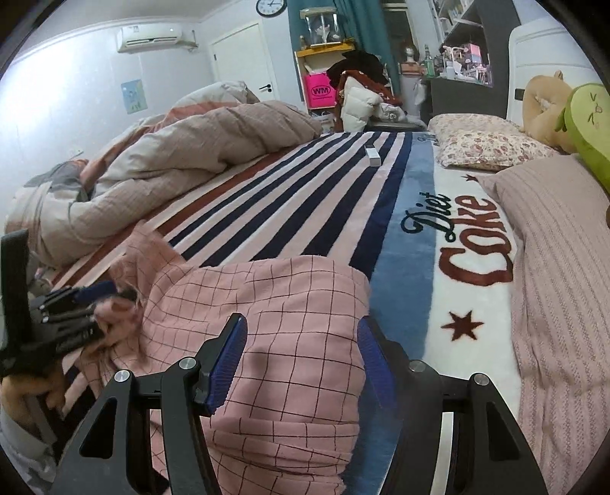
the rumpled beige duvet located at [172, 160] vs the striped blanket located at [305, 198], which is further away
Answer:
rumpled beige duvet
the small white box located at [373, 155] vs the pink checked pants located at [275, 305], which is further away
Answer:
small white box
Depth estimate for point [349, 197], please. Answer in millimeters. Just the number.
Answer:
406
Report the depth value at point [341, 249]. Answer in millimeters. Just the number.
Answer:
293
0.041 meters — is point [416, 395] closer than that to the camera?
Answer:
no
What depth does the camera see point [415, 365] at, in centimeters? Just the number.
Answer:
7.1
